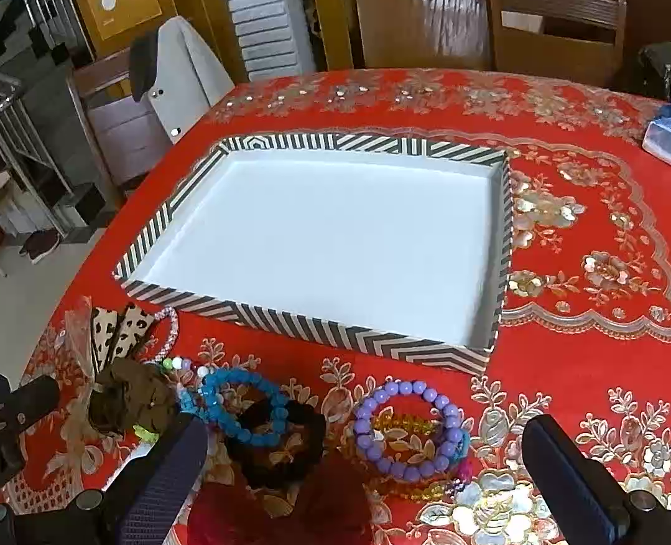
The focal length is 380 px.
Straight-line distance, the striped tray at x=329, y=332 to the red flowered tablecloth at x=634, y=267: 27.8 cm.
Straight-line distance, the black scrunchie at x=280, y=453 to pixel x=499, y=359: 16.1 cm.
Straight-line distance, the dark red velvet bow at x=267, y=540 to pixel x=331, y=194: 31.1 cm.
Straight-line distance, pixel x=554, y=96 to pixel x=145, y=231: 61.1 cm.
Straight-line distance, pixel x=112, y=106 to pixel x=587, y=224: 111.8 cm.
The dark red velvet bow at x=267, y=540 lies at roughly 17.9 cm from the camera.
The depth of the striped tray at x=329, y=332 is 25.1 cm.
